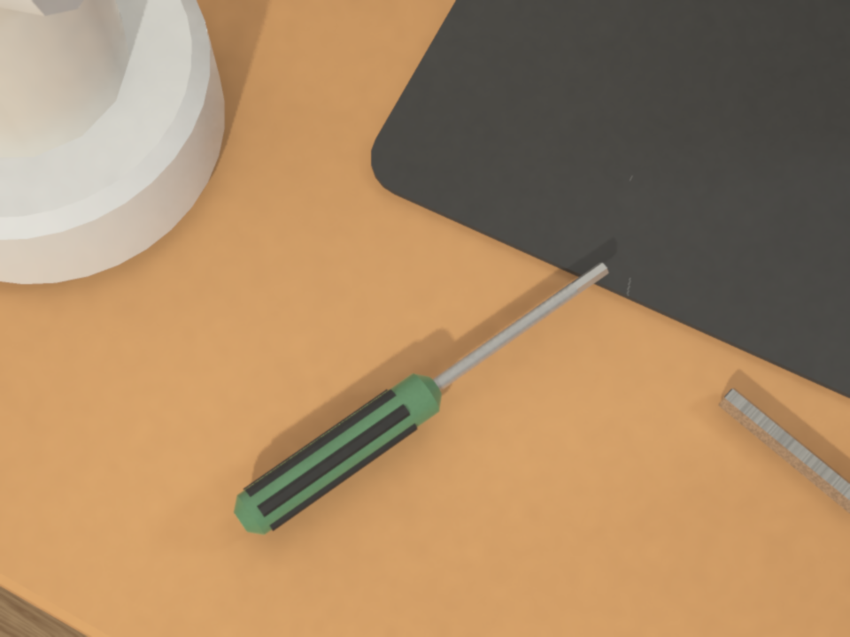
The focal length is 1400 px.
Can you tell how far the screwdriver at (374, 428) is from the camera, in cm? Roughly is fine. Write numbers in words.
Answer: thirty-three centimetres
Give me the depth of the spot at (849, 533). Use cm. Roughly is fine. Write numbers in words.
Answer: thirty-four centimetres
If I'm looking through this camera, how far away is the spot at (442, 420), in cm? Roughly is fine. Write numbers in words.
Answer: thirty-five centimetres
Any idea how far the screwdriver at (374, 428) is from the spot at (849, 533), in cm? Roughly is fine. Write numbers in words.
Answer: twelve centimetres
